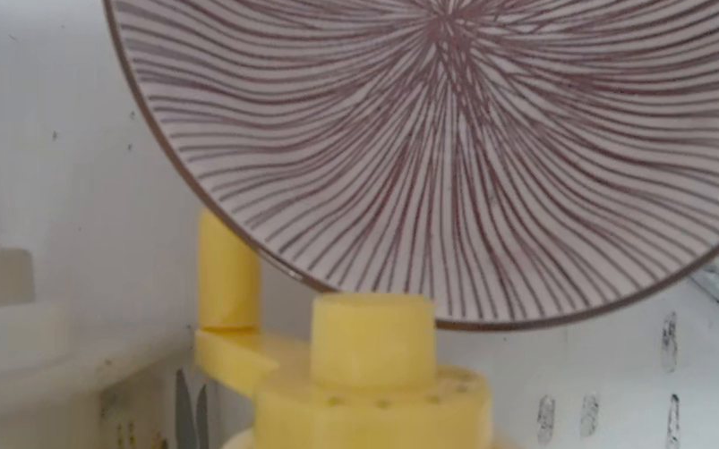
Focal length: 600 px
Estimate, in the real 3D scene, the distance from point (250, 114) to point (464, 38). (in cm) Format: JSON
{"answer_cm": 5.0}
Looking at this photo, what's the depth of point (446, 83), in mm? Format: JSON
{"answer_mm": 131}
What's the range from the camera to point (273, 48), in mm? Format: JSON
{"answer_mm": 122}
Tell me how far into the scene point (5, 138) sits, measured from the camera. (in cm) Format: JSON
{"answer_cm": 14.2}
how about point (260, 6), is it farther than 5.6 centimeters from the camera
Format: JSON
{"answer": true}
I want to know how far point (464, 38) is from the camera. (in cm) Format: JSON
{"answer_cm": 13.2}
